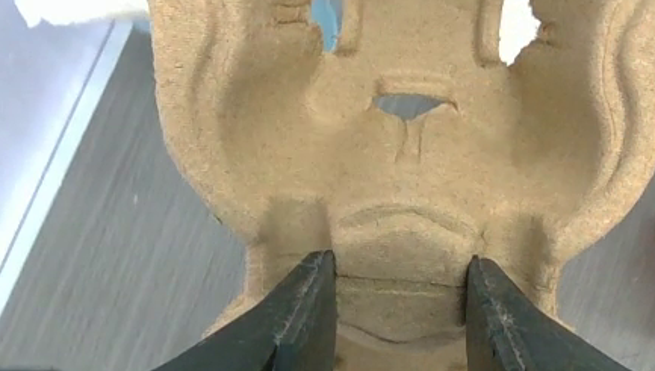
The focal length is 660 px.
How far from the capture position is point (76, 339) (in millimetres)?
546

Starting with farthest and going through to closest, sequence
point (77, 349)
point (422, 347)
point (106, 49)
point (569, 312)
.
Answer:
1. point (106, 49)
2. point (77, 349)
3. point (569, 312)
4. point (422, 347)

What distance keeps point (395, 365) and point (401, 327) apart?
0.031 metres

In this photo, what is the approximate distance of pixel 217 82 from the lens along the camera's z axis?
139 millimetres

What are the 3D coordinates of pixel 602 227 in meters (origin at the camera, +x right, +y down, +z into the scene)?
(0.058, 0.009, 0.132)

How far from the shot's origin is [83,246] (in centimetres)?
56.0

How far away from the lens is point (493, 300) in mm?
109

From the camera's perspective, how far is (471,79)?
165 mm

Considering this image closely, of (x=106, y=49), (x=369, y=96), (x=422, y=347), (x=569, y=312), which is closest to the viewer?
(x=422, y=347)

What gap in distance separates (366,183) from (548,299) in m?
0.048

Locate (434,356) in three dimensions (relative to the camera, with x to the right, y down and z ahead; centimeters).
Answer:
(2.9, 4.5, 17.0)

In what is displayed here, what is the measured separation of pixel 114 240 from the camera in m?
0.552

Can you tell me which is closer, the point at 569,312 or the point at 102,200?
the point at 569,312

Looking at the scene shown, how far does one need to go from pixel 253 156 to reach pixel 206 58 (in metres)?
0.025

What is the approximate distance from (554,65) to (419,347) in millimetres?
71

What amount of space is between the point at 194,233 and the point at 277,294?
42.4cm

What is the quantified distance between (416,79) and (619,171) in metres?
0.060

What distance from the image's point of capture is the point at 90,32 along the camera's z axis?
1.917 feet

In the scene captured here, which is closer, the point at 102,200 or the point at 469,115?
the point at 469,115

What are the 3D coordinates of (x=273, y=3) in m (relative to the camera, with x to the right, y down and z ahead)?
(-0.011, -0.040, 0.146)

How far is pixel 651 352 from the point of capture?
409 mm

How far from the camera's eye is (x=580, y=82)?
0.130 m

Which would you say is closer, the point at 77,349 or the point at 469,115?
the point at 469,115
